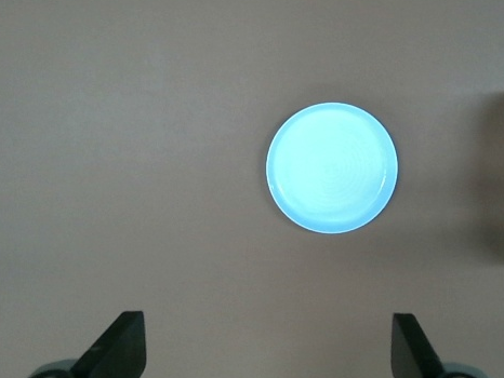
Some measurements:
<question>How wide is the light blue plate, so I know how far to open the claw (centimetres)? Round it.</question>
<answer>19 cm.</answer>
<question>If I'm looking through this camera, how far away is the light blue plate (centimetres)? Round it.</question>
<answer>60 cm.</answer>
